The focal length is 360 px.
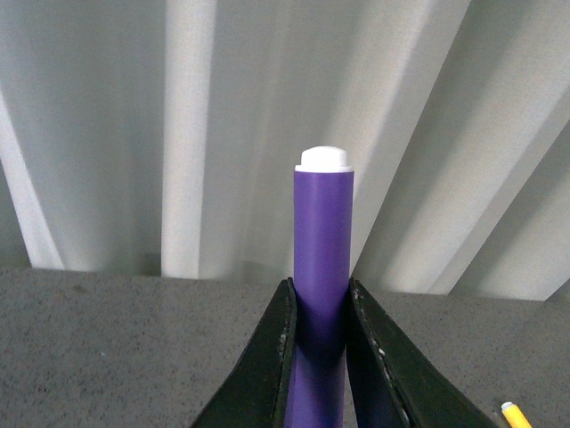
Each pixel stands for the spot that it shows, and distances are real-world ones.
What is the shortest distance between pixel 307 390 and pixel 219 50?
0.258m

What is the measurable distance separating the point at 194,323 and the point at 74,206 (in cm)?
16.9

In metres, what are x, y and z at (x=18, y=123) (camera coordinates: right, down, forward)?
(-0.216, -0.077, 0.285)

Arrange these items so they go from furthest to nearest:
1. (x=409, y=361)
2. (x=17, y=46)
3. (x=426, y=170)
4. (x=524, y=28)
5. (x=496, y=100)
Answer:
(x=426, y=170) > (x=496, y=100) > (x=524, y=28) > (x=17, y=46) > (x=409, y=361)

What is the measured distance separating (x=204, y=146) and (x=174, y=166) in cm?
4.1

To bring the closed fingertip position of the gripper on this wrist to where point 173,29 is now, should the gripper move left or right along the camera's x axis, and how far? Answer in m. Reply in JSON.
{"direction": "left", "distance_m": 0.096}

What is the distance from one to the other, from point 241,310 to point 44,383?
0.622ft

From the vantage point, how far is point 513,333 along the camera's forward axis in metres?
0.467

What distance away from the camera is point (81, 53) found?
287 millimetres

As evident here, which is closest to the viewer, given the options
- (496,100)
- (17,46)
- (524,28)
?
(17,46)

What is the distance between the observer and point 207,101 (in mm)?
294

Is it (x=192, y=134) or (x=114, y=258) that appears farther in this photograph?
(x=114, y=258)

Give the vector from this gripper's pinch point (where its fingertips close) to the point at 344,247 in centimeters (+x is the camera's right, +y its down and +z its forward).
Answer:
(0.6, -1.4, -1.4)

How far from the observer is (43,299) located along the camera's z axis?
35.9 cm

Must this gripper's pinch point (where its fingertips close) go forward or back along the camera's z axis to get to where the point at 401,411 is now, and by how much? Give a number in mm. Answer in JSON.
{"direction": "back", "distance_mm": 44}

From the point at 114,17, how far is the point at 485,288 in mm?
574

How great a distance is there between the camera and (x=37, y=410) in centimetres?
27.5

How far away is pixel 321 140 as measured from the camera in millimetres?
375

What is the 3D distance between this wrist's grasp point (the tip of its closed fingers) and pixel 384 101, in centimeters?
25.9

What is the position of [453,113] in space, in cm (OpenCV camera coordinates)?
(17.4, -10.8, 36.3)

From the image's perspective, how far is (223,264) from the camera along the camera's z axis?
42.8cm

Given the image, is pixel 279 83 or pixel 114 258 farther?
pixel 114 258

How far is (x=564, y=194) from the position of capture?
437 mm

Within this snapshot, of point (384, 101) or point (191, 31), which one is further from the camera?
point (384, 101)

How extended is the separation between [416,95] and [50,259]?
410 millimetres

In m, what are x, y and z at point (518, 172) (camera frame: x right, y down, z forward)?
(0.244, -0.049, 0.368)

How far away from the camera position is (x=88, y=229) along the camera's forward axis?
37.4 centimetres
